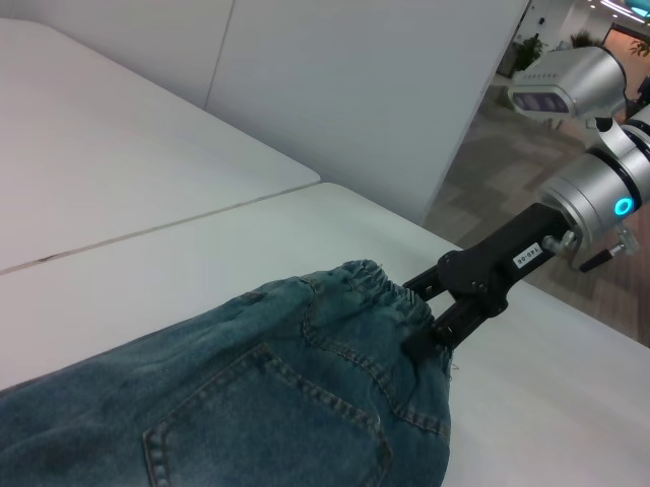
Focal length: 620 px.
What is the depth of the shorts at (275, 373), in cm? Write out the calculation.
Real size ~ 25.2 cm
Endpoints: (50, 373), (449, 373)
Size in pixels = 449 - 50 = 399 px
Depth = focal length * real size / size in pixels = 620 * 25.2 / 399 = 39.2 cm
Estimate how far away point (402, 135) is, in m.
0.82
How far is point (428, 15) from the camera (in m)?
0.78
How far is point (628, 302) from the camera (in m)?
2.80
